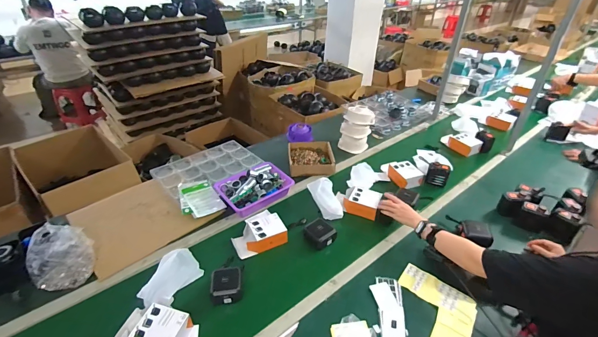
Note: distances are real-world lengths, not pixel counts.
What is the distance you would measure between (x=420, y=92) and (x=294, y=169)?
1.554 meters

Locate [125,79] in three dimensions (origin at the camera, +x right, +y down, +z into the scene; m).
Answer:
(-1.440, -0.739, 2.520)

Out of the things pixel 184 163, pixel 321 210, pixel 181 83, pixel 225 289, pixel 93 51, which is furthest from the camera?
pixel 181 83

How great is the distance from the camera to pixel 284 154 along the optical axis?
1.636 metres

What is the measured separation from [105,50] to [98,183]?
4.602 ft

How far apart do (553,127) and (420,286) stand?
1505 millimetres

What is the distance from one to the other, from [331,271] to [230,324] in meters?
0.346

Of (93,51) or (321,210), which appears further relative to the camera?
(93,51)

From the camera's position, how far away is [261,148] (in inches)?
66.46

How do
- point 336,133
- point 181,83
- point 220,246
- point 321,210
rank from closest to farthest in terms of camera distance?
point 220,246
point 321,210
point 336,133
point 181,83

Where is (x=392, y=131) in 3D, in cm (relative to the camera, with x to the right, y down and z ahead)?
(55.7, -22.2, 180.3)

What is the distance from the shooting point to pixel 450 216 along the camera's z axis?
118.6cm

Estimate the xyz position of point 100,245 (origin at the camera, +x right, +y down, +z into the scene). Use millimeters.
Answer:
(-691, 269, 1056)

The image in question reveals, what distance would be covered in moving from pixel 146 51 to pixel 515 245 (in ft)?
8.873

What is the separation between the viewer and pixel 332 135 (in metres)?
1.986

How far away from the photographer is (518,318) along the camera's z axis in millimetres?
873

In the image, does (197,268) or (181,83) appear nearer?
(197,268)

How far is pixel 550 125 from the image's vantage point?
1784 millimetres

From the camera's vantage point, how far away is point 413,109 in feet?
6.450

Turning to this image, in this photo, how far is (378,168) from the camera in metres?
1.492

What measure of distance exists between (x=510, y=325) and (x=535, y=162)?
1091 mm

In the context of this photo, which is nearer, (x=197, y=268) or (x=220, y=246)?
(x=197, y=268)

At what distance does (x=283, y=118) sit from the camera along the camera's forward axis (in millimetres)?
2295
